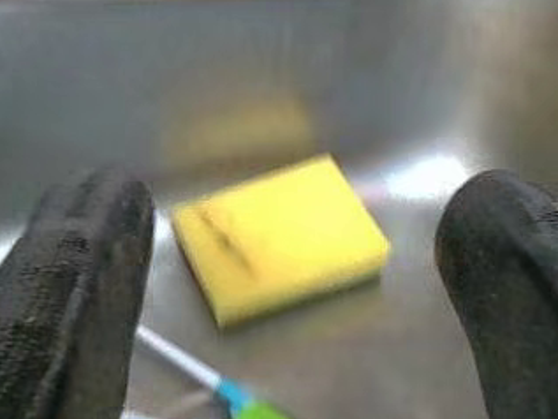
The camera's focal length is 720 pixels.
| the spot at pixel column 92, row 264/the spot at pixel column 296, row 125 closer to camera | The spot at pixel column 92, row 264. |
| the spot at pixel column 544, row 161 depth from viewpoint | 0.363 metres. |
| the spot at pixel column 14, row 370 depth | 0.061 metres. |
| the spot at pixel column 90, row 296 camera range | 0.069 metres. |
| viewer distance to the spot at pixel column 220, row 249 | 0.352 metres. |
